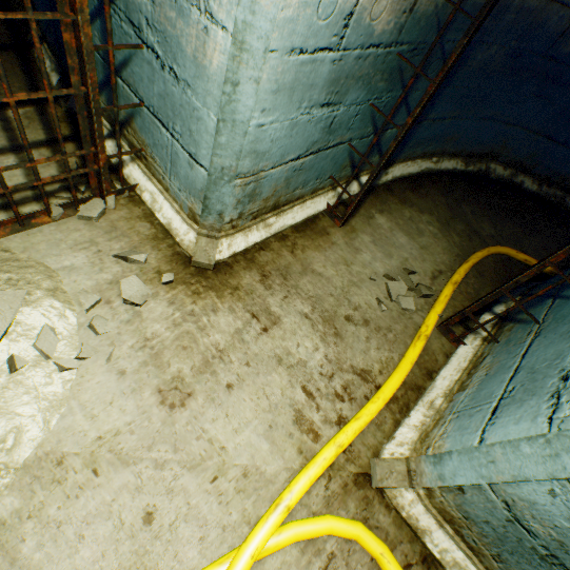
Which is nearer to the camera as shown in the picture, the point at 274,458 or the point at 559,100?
the point at 274,458

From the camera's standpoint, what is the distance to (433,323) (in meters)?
2.52

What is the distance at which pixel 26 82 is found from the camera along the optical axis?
2560 millimetres

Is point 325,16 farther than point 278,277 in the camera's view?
No

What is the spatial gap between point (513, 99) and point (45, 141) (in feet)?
13.8

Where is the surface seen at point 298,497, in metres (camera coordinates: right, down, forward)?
(0.07, 1.01, 1.59)

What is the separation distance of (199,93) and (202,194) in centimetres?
54

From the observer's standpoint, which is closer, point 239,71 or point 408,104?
point 239,71

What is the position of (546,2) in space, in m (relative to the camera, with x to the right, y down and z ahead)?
(1.98, -2.14, 2.56)

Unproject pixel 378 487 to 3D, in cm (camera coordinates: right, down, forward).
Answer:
(50, 108, 178)

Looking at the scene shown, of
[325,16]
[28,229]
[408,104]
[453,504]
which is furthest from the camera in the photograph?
[408,104]

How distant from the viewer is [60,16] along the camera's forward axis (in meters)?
1.33

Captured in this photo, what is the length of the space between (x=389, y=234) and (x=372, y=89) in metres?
1.28

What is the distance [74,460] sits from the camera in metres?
1.47

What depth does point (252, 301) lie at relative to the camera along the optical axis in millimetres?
2187

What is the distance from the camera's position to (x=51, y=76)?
257 cm

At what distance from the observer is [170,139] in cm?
189

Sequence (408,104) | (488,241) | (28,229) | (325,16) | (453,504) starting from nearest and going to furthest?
(325,16) → (453,504) → (28,229) → (408,104) → (488,241)

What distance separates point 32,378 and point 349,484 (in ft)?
5.39

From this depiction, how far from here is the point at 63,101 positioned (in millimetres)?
2484

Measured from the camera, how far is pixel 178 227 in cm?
220

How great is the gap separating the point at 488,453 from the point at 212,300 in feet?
5.24

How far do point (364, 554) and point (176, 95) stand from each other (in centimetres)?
243
